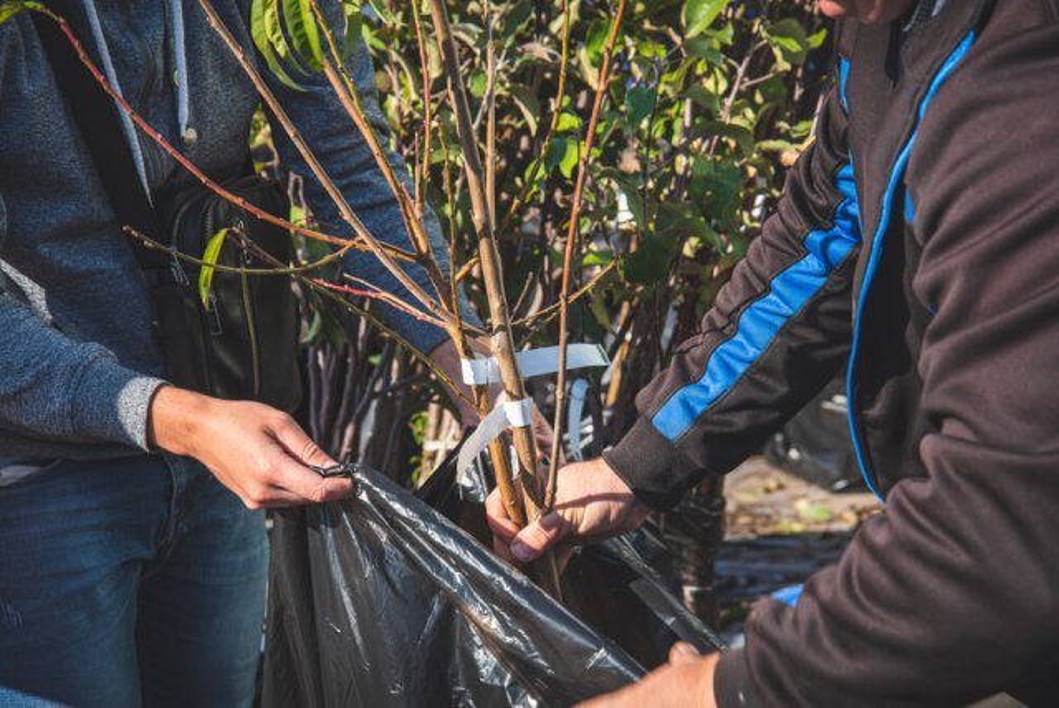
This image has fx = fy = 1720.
1. Sanity check: how long is the green leaf at column 209, row 265 really in m? Answer in a sentence.
Taking its longest dimension, the green leaf at column 209, row 265 measures about 0.06 metres.
2. Planning a pinch grasp on the sleeve cuff at column 652, row 467: how wide is it in m? Answer in a sentence.
To grasp the sleeve cuff at column 652, row 467, the gripper must open about 0.07 metres.
3. In the real world, how wide is the white tag on branch at column 535, row 363 in m? Answer in a sentence.
A grasp on the white tag on branch at column 535, row 363 requires a jaw opening of about 0.02 metres.
4. Give me the depth of the white tag on branch at column 535, row 363. In m, please. Answer in a sentence.
Along the camera's viewing axis, the white tag on branch at column 535, row 363 is 1.49 metres out.
5. How far away does the sleeve cuff at column 652, row 467 sit from the point where this was shot in m? Answer in a sentence.
Seen from the camera, the sleeve cuff at column 652, row 467 lies at a depth of 1.55 metres.
